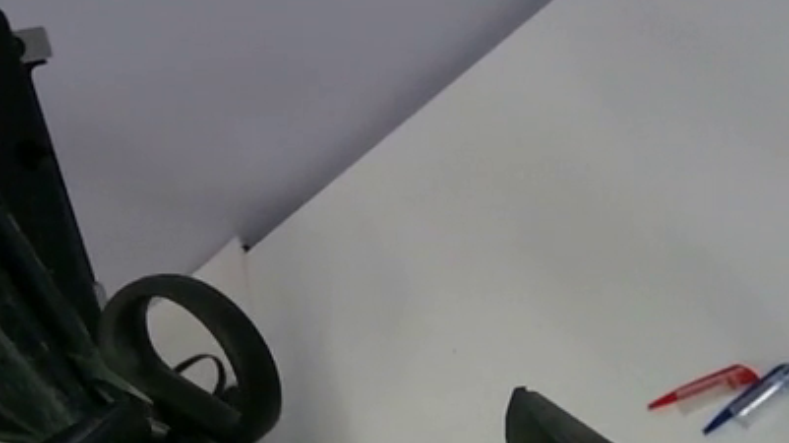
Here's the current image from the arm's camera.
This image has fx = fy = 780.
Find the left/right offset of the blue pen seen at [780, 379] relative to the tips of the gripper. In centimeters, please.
right by 19.5 cm
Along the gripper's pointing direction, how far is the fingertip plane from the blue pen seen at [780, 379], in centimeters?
around 11.5 cm
